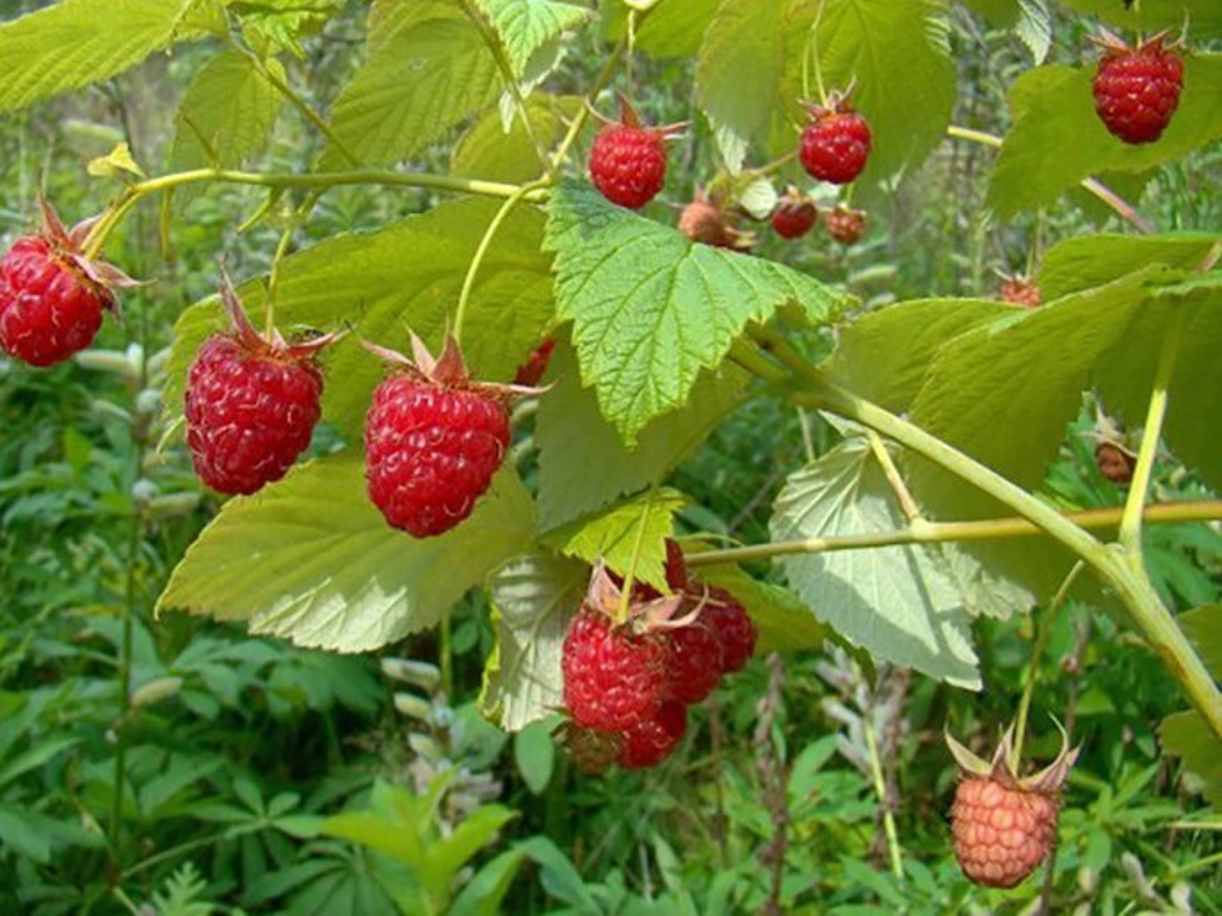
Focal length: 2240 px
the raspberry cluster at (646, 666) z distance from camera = 28 cm.
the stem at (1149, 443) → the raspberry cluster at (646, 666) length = 7 cm.
